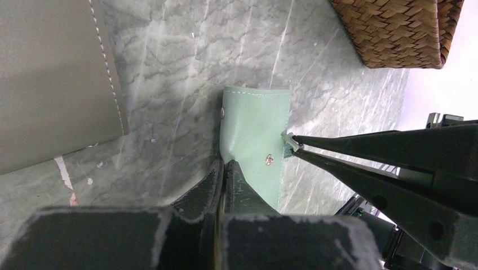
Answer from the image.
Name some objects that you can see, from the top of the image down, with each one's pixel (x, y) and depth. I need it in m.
brown woven basket: [395, 34]; 0.233 m
gray leather placemat: [60, 93]; 0.085 m

